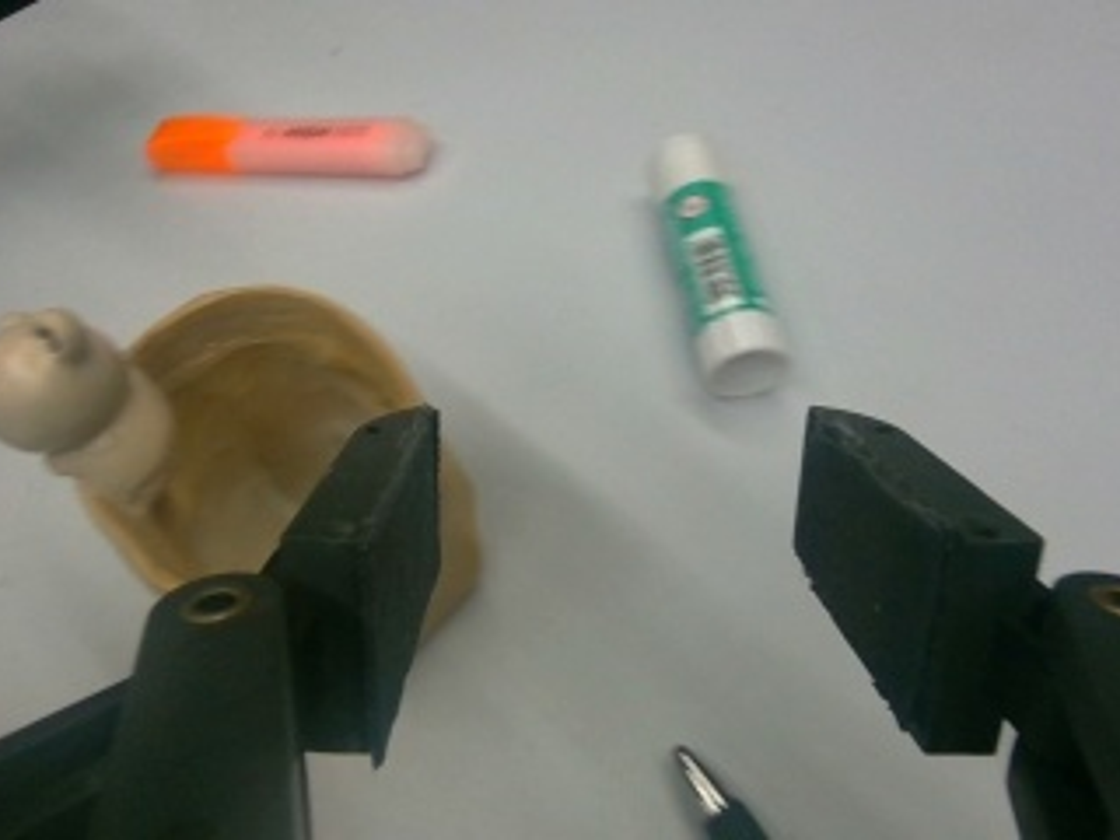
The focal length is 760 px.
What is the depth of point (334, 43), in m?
0.367
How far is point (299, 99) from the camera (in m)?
0.344
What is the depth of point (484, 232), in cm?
28.3
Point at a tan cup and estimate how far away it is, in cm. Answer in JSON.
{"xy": [271, 372], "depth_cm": 19.0}
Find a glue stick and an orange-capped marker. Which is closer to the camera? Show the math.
Glue stick: pixel (736, 327), depth ~ 21.6 cm
Orange-capped marker: pixel (201, 145), depth ~ 31.3 cm
Compare the depths: 21.6 < 31.3
Answer: glue stick
